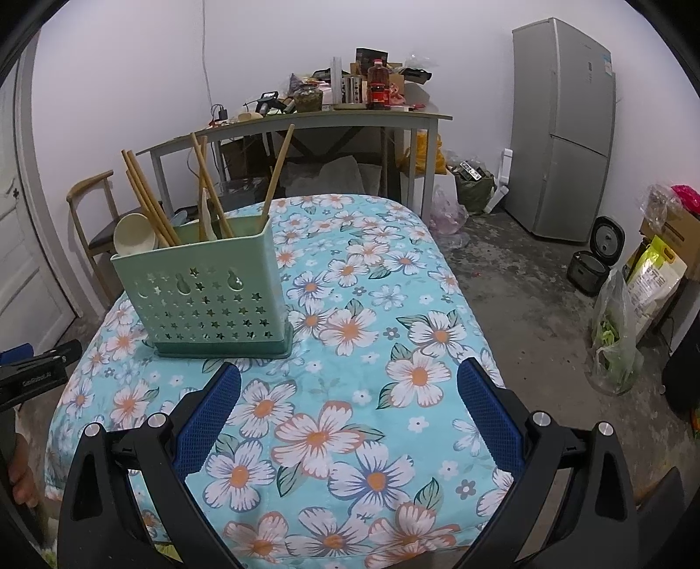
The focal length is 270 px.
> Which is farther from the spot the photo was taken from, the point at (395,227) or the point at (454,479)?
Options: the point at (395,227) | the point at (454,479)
the point at (395,227)
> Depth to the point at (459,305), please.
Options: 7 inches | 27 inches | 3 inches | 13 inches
13 inches
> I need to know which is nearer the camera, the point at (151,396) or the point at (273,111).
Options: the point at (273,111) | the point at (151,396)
the point at (151,396)
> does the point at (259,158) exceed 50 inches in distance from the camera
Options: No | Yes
Yes
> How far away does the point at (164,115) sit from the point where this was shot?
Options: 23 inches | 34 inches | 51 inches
51 inches
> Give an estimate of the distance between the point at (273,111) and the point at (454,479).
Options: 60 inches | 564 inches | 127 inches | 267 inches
60 inches
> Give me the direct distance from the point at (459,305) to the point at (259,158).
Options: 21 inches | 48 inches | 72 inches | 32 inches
72 inches
